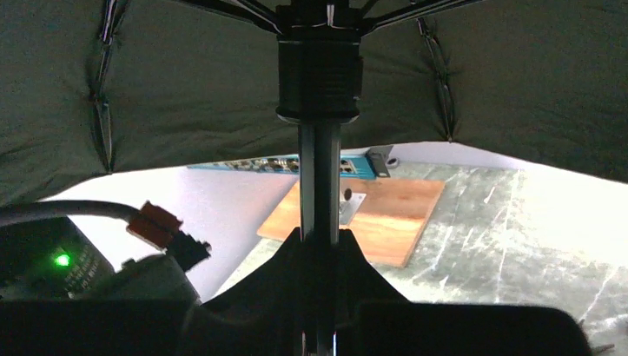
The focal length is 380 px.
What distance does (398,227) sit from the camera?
75.4 centimetres

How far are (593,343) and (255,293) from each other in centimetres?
55.1

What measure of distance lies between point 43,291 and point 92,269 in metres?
0.025

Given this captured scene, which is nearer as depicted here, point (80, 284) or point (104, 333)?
point (104, 333)

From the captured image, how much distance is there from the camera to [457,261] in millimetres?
640

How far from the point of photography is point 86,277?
0.678 ft

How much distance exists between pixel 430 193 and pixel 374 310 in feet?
2.584

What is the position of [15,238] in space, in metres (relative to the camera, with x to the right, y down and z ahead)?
(-0.150, 0.030, 0.197)

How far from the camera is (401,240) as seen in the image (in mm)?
723

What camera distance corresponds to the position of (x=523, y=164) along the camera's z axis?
0.728 m

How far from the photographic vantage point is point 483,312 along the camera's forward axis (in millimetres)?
32

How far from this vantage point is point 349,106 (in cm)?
10.2

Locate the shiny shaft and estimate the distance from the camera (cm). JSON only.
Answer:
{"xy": [318, 168], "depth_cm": 10.6}

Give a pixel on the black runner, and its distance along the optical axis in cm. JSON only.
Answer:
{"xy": [320, 71], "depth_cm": 9.9}

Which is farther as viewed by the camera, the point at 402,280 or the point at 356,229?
the point at 356,229

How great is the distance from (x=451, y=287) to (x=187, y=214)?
592 millimetres

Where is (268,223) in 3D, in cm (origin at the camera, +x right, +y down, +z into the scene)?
(-11.6, 12.0, 99.5)

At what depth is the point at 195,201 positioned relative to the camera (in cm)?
89.4

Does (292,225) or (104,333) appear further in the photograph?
(292,225)
